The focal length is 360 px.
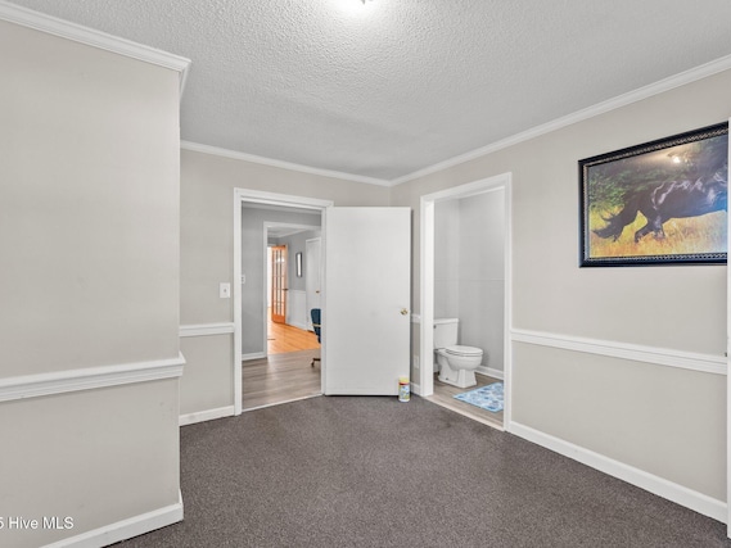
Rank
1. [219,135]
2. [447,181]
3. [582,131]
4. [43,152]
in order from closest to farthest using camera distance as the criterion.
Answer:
[43,152]
[582,131]
[219,135]
[447,181]

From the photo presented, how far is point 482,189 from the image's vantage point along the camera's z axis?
325 cm

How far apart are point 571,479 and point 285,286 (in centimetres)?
770

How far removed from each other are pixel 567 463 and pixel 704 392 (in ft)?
3.06

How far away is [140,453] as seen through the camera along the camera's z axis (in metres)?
1.81

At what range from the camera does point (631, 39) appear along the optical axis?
1.71 meters

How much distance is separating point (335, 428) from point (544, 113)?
2.85 meters

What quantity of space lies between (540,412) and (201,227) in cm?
312

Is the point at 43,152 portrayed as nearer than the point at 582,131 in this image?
Yes

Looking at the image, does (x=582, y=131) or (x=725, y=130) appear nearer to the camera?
(x=725, y=130)

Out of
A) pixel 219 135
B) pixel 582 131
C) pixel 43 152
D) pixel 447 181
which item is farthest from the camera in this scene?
pixel 447 181

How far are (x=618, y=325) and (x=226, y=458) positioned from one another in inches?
108

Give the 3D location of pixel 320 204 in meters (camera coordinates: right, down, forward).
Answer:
(-0.47, -0.73, 3.85)

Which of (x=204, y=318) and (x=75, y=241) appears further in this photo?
(x=204, y=318)

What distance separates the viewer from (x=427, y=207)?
3840 mm

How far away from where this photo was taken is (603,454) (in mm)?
2360

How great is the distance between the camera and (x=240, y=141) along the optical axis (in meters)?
3.08

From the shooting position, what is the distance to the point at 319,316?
5.55 metres

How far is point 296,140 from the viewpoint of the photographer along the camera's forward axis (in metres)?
3.05

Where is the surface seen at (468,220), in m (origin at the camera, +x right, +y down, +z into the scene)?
(1.40, -0.73, 4.96)

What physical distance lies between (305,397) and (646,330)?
9.79 ft

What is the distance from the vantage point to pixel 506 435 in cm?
287

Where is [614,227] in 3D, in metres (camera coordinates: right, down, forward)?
(1.58, -0.29, 2.30)
